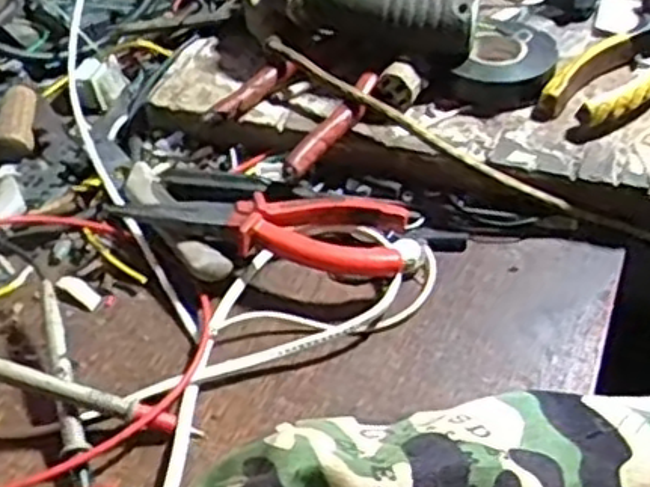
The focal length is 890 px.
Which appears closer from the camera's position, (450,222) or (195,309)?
(195,309)

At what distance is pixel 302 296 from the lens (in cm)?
45.7

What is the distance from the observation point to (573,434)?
307 mm

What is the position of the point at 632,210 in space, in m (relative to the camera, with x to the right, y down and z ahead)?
(0.166, -0.018, 0.474)

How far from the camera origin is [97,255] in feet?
1.534

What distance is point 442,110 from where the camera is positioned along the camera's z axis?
1.711 feet

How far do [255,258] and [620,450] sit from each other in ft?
0.738

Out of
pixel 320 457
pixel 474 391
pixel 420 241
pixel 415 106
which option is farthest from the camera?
pixel 415 106

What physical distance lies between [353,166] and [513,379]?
0.548 ft

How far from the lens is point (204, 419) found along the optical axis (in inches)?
15.84

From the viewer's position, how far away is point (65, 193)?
1.665 feet

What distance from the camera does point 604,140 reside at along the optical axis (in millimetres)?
496

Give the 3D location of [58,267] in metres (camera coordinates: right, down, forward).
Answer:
(-0.142, 0.013, 0.478)

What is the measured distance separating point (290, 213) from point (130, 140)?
0.469 feet

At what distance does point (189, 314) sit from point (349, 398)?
0.092m

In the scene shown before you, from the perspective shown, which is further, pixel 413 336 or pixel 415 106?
pixel 415 106

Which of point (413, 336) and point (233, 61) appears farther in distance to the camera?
point (233, 61)

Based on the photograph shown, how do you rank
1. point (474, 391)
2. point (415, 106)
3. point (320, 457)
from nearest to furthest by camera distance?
point (320, 457)
point (474, 391)
point (415, 106)

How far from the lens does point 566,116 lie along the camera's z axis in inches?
20.28

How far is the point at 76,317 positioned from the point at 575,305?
0.824 ft

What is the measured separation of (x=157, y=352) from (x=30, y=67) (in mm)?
266

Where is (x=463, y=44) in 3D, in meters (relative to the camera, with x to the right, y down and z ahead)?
(0.081, -0.117, 0.521)

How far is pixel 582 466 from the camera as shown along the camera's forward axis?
29.7cm
